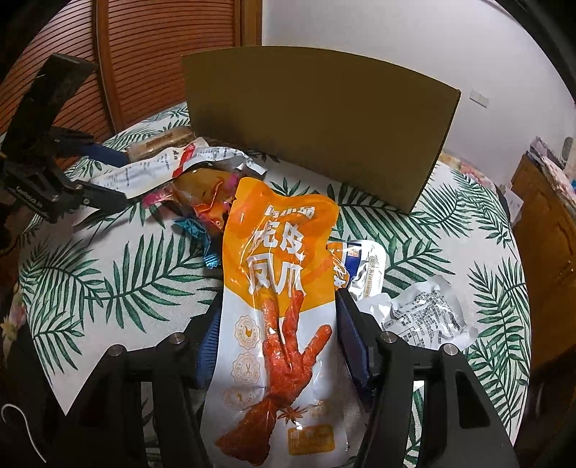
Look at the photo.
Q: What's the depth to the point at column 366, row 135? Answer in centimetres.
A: That's 15.8 centimetres.
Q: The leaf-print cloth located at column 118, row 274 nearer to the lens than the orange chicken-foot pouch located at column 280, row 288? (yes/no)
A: No.
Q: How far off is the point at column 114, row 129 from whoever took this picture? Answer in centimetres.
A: Its depth is about 56.9 centimetres.
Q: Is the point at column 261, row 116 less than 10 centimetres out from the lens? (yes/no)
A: No.
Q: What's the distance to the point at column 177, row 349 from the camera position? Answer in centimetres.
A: Approximately 6.7 centimetres.
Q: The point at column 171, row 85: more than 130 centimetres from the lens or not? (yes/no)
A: No.
